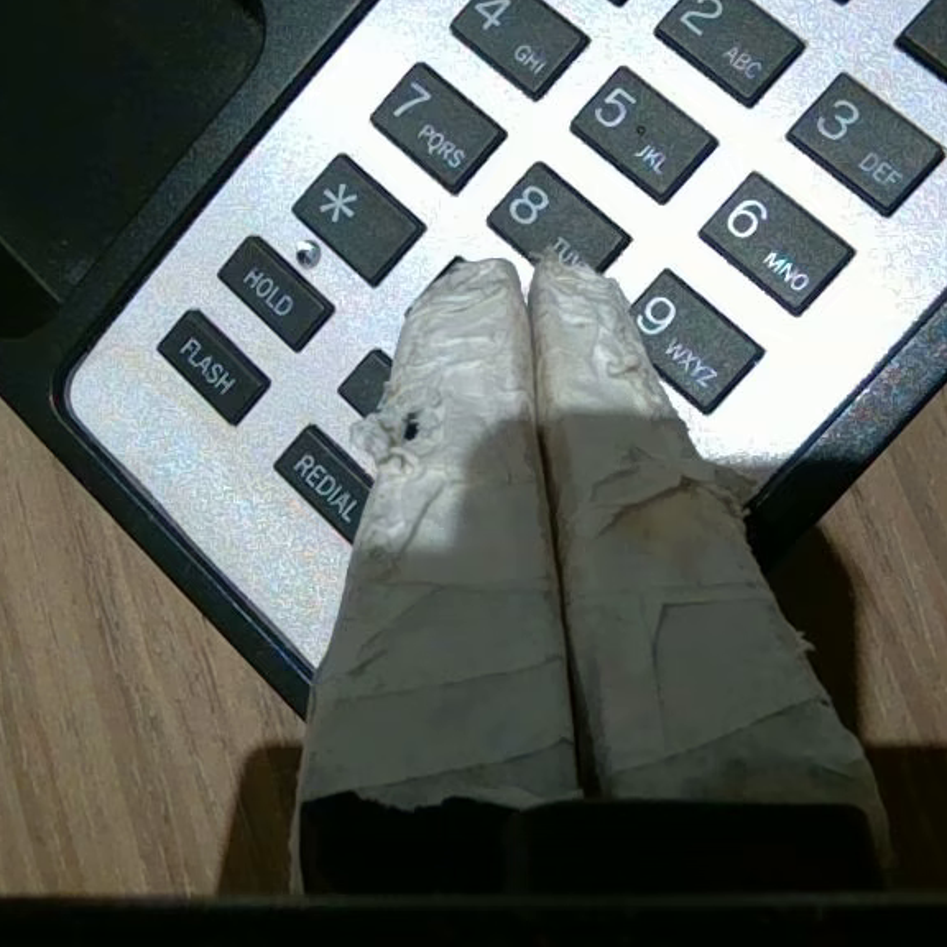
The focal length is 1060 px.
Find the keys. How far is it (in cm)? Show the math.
Position in the image: (642, 133)
Edge pixels: (595, 94), (690, 173)
Size in the image = √((690 - 595)² + (173 - 94)²) = 124 px
Physical size ≈ 1.5 cm
Distance = focal length · physical size / size in the image = 1060 · 1.5 / 124 = 12.8 cm
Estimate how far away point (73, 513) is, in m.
0.17
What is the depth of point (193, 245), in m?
0.14
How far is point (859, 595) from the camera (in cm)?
15.9
